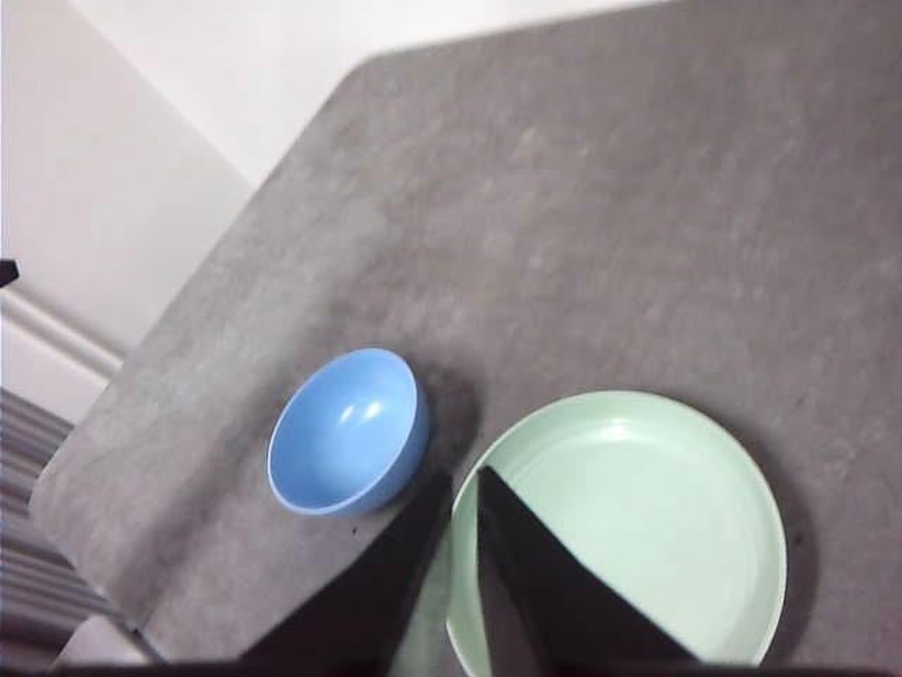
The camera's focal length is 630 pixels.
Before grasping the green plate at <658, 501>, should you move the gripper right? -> Yes.
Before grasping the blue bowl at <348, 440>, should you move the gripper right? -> No.
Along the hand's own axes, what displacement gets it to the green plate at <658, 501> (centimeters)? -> 11.8 cm to the right, then 15.9 cm down, then 21.7 cm forward.
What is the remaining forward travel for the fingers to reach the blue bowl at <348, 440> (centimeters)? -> 36.2 cm.
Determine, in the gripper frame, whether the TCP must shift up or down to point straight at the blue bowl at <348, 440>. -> Down.
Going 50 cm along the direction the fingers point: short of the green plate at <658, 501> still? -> No.
